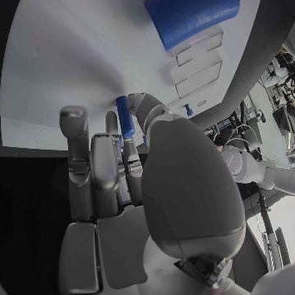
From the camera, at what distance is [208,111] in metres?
0.365

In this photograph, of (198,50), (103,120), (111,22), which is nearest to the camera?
(111,22)

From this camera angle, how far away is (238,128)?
0.688m

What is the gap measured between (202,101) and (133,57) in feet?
0.650

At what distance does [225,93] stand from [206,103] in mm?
65

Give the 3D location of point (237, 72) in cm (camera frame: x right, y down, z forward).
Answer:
(20.2, -13.4, 17.7)

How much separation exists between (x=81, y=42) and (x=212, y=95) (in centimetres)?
26.2

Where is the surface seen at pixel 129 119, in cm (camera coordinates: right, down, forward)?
(-2.1, -2.5, 12.2)

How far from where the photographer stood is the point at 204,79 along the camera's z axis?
0.423ft

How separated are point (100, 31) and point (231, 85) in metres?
0.316

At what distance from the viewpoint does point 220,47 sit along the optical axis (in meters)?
0.102

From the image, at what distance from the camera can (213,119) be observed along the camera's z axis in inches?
19.63

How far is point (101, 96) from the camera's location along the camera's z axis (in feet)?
0.410

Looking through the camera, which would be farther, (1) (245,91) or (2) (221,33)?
(1) (245,91)

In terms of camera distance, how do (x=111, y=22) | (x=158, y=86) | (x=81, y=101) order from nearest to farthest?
(x=111, y=22), (x=81, y=101), (x=158, y=86)

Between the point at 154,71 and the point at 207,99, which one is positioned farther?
the point at 207,99

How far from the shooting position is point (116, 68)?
0.099 meters

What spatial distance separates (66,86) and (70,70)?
0.72 inches

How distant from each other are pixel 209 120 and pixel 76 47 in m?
0.576

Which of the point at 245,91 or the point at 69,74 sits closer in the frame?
the point at 69,74

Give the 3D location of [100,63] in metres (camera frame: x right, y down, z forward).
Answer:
(-0.044, -0.061, 0.086)

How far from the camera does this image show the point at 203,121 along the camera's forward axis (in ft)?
1.585

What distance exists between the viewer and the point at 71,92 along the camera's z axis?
0.315 feet
